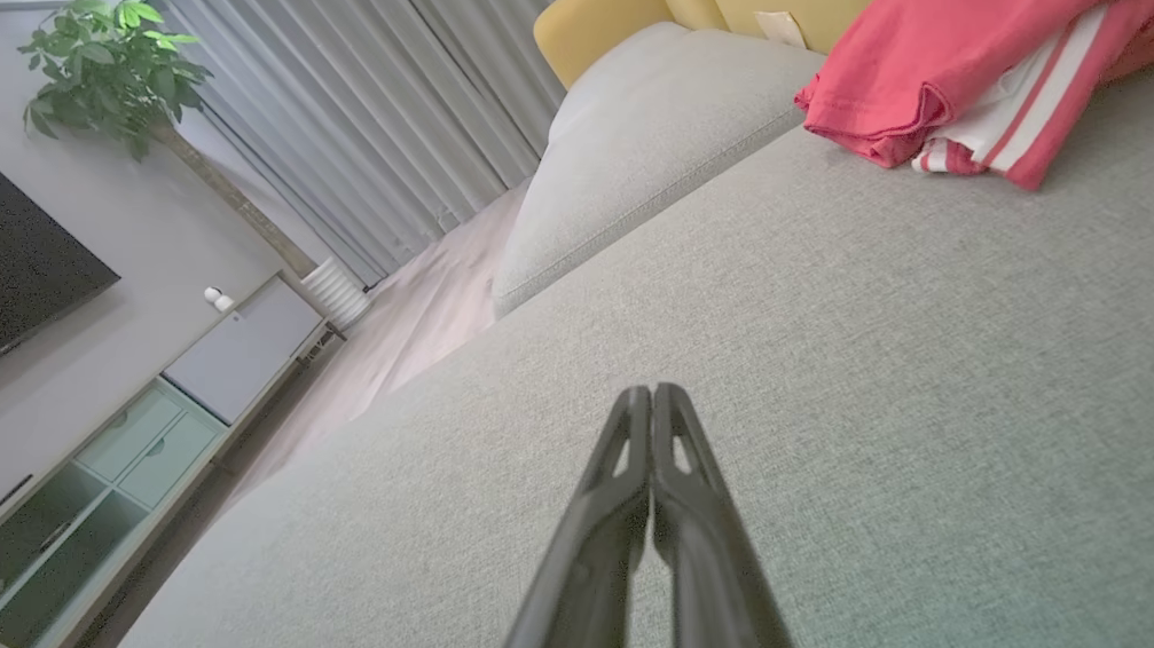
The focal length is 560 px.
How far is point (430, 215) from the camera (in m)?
3.978
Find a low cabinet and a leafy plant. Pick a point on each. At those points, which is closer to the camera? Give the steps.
Low cabinet: pixel (131, 463), depth ≈ 189.1 cm
Leafy plant: pixel (107, 60), depth ≈ 252.2 cm
Depths: 189.1 < 252.2
Answer: low cabinet
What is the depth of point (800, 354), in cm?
23.2
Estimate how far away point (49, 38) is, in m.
2.523
